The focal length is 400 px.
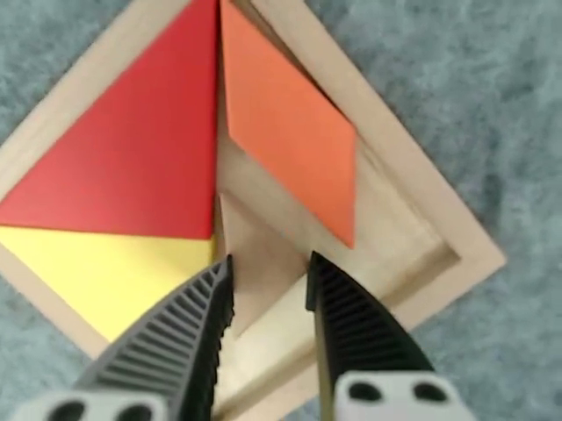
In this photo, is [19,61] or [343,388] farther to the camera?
[19,61]

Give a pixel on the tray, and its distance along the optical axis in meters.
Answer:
(457,254), 0.120 meters

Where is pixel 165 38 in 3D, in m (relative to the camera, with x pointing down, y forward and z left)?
(-0.046, 0.106, 0.031)

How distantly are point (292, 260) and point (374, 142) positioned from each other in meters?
0.04

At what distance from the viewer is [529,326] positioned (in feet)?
0.43

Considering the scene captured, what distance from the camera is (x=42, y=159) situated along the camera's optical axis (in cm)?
11.7

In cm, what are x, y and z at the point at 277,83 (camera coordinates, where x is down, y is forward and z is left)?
(-3.5, 10.9, 0.1)

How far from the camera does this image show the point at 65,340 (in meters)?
0.14

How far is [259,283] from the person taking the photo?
5.06 inches

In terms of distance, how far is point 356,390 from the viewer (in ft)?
0.24

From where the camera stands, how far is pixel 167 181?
117 mm

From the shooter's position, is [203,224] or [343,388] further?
[203,224]

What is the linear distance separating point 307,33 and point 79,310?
111mm

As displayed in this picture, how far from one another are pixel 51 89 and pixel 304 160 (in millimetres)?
79

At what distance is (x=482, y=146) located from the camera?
0.382 feet

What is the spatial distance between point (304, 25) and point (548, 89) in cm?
7.0

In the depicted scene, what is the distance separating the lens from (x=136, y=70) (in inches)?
4.28
